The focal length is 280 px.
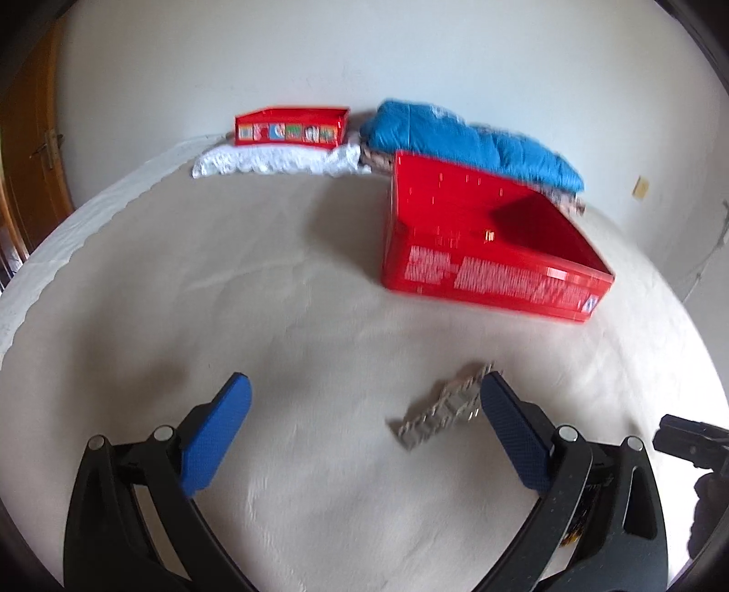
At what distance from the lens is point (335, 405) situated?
165mm

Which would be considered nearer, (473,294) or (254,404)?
(254,404)

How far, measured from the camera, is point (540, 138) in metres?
0.613

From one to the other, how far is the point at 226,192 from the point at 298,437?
363 mm

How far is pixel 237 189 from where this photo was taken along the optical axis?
0.368 meters

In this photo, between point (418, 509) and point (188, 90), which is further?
point (188, 90)

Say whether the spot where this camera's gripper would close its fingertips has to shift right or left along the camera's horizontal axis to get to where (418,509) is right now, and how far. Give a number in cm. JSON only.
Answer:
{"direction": "right", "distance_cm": 2.9}

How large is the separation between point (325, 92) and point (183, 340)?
2.324 feet

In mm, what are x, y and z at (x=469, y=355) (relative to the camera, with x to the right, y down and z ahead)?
(80, 44, 204)

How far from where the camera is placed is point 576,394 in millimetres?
183

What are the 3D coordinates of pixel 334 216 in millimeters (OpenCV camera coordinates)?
(-38, -100, 327)

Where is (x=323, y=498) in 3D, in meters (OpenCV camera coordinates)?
(-0.023, 0.107, 0.122)

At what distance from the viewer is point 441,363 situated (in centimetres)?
19.6

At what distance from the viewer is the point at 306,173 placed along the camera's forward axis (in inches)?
16.89

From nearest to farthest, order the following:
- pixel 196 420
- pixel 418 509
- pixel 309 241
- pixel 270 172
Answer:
pixel 196 420
pixel 418 509
pixel 309 241
pixel 270 172

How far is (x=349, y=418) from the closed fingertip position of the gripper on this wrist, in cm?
4.9

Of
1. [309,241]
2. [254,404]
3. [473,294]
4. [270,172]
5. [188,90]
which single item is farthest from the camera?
[188,90]

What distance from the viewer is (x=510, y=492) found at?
0.419 ft

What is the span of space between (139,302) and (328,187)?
0.994 ft

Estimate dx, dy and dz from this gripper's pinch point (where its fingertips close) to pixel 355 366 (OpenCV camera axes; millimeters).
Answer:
(-7, 11, 56)

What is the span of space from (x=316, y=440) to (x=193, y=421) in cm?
9.1

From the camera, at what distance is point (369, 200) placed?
0.376 metres

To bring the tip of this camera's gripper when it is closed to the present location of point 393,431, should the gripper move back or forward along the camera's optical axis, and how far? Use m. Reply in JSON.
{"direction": "forward", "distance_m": 0.026}

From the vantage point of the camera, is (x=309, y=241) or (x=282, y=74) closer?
(x=309, y=241)

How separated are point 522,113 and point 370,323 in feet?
2.594

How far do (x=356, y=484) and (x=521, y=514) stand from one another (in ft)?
0.356

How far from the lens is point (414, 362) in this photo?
0.195 meters
